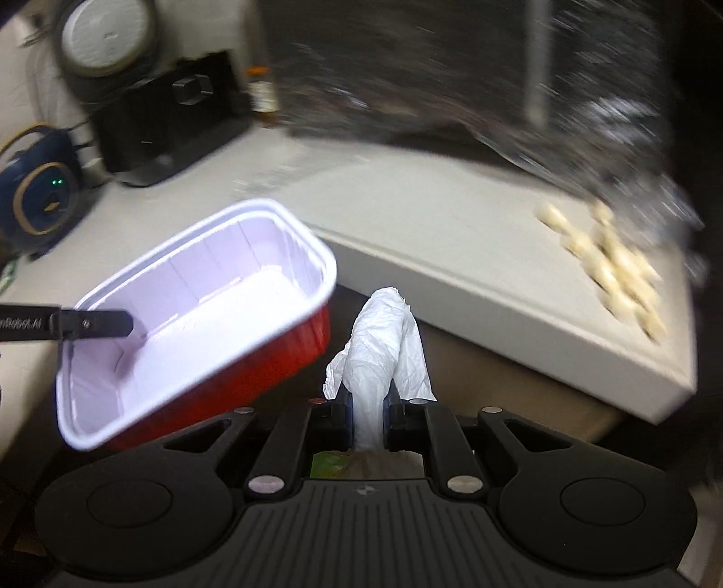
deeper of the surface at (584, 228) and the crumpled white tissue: The surface at (584, 228).
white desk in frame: Yes.
